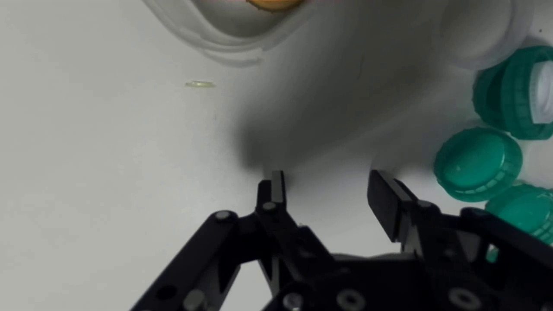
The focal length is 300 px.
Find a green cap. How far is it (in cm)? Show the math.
Location: (478, 164)
Endpoints: (455, 134), (501, 192)
Apparent span = √((501 − 455)² + (192 − 134)²) = 74 px
True span ≈ 4.0 cm
Distance from the camera = focal length × true span / apparent span = 300 × 4.0 / 74 = 16.2 cm
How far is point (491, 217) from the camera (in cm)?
11.5
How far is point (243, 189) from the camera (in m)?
0.17
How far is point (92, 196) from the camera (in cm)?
17.3
